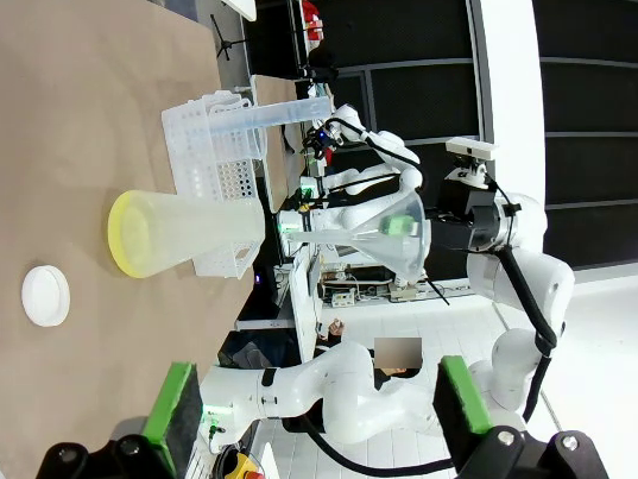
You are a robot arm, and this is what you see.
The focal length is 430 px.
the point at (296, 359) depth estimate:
245 centimeters
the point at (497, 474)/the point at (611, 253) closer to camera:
the point at (497, 474)
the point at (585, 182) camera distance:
434 centimeters
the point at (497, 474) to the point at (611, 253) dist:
596 centimeters
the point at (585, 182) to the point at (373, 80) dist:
273 centimeters
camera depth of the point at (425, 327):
453 centimeters
